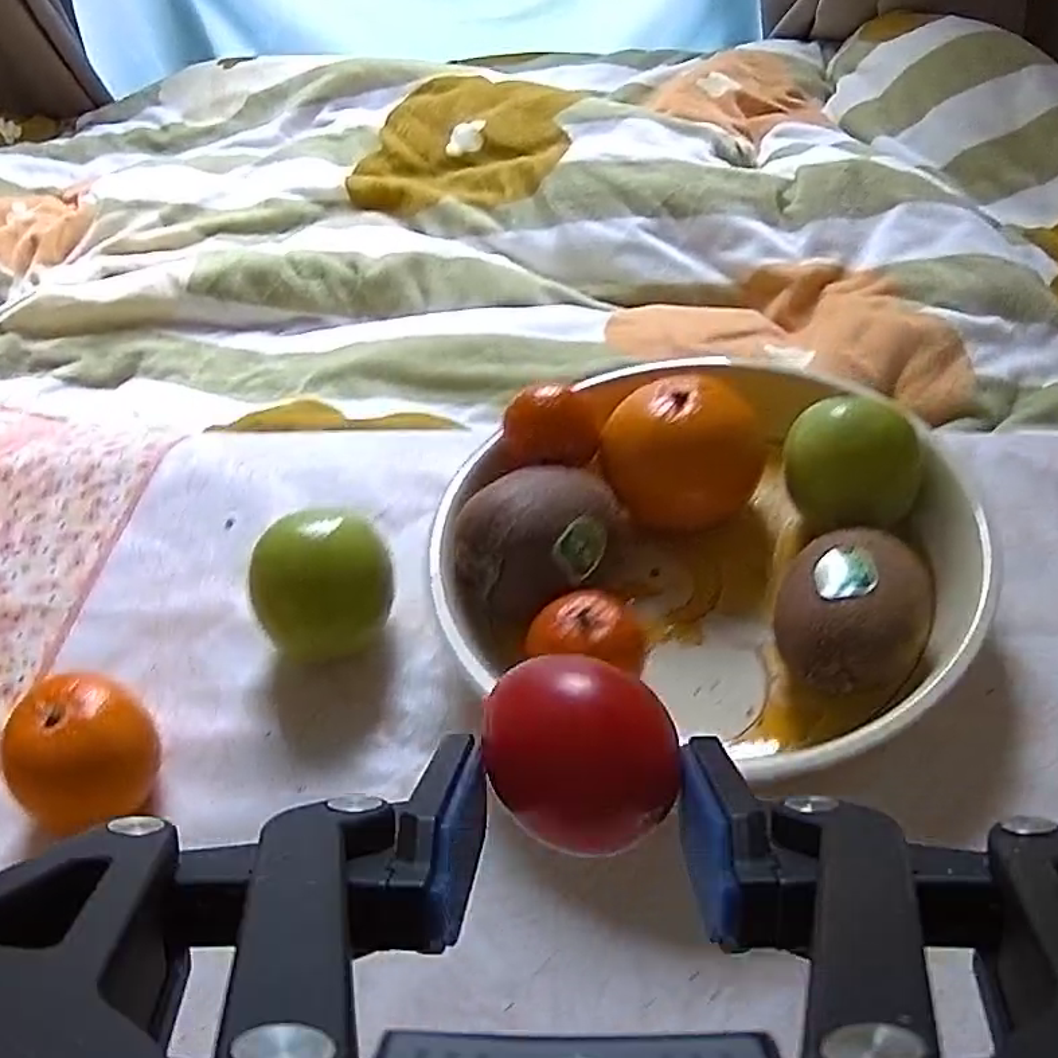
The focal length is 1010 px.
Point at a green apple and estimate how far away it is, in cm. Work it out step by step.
Location: (316, 578)
Edges: (305, 510), (335, 657)
Size in the image = √((335 − 305)² + (657 − 510)²) = 150 px
True size ≈ 5.4 cm
Distance from the camera = focal length × true size ÷ size in the image = 1010 × 5.4 ÷ 150 = 36.4 cm
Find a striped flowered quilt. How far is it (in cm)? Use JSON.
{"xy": [913, 209], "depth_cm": 84.1}
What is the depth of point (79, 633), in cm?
39.1
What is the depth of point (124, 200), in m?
1.062
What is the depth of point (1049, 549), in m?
0.371
